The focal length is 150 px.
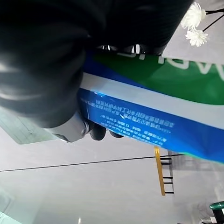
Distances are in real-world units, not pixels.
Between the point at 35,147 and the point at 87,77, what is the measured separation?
782mm

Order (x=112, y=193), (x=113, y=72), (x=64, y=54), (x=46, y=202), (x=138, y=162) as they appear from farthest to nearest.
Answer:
(x=46, y=202)
(x=112, y=193)
(x=138, y=162)
(x=113, y=72)
(x=64, y=54)

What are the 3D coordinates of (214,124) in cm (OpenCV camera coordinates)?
(5.4, 0.7, 7.9)

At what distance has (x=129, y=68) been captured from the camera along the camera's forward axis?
9.5 cm

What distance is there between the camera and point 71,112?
3.75 inches

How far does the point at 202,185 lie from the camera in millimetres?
728

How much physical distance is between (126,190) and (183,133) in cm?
90.0

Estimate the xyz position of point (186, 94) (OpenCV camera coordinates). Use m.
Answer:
(0.040, -0.010, 0.081)

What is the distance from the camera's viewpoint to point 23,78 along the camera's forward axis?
0.061 meters

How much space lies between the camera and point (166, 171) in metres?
0.692

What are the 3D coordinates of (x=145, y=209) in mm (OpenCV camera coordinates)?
(225, 650, 959)

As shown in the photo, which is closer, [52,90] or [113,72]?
[52,90]

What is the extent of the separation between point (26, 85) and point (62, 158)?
0.786m

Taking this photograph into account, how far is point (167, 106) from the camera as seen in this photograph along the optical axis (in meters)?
0.086

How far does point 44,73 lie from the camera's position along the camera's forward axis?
0.064m

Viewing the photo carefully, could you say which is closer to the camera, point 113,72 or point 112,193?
point 113,72

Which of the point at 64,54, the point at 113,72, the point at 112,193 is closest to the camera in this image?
the point at 64,54

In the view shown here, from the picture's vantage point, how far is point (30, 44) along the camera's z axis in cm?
5.5

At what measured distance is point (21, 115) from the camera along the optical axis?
0.256 feet

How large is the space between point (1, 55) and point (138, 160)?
72.4 centimetres

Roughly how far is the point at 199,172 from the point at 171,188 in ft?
0.632

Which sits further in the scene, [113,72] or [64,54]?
[113,72]

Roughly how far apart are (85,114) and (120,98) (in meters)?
0.033
